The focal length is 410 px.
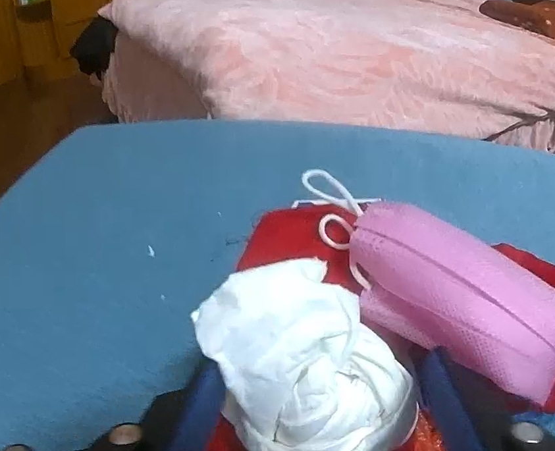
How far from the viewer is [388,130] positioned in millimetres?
395

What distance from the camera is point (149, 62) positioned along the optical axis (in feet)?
2.887

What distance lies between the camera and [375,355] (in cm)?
11.0

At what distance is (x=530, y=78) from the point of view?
700mm

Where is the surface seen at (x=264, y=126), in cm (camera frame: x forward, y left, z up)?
(40.3, 1.5, 10.1)

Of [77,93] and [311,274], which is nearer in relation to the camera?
[311,274]

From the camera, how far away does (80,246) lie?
26.4cm

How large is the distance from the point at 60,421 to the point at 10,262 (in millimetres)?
146

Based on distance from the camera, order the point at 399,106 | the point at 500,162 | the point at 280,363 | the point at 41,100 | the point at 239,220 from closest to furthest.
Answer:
the point at 280,363
the point at 239,220
the point at 500,162
the point at 399,106
the point at 41,100

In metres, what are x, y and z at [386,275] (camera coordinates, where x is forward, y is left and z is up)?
(0.132, -0.037, -0.017)

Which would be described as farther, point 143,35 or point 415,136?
point 143,35

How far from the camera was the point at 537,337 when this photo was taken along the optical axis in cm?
10.8

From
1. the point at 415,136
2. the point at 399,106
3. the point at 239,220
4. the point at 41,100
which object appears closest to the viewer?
the point at 239,220

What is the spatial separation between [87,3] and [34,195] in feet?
8.815

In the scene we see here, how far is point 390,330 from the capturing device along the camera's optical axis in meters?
0.130

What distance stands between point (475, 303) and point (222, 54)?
0.524 metres

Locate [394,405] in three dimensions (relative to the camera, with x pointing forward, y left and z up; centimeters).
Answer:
(10.6, -3.3, -5.2)

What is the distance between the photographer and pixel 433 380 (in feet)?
0.324

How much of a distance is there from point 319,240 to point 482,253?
0.200 ft

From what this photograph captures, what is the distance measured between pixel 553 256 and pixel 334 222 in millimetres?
199

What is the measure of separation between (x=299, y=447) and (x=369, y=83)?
0.540 meters

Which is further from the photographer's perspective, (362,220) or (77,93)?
(77,93)

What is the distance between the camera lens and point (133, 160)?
1.167ft
